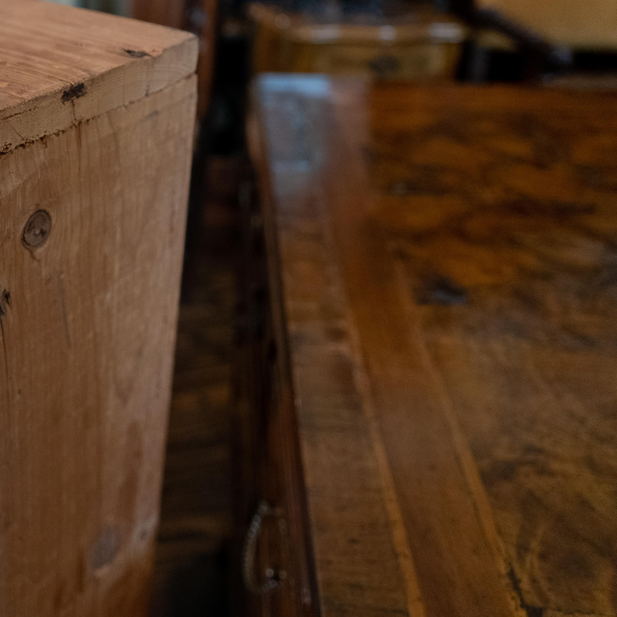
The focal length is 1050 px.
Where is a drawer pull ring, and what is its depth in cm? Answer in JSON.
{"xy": [253, 551], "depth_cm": 91.3}
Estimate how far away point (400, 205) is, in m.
0.989
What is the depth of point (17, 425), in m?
0.551
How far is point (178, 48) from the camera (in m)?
0.549
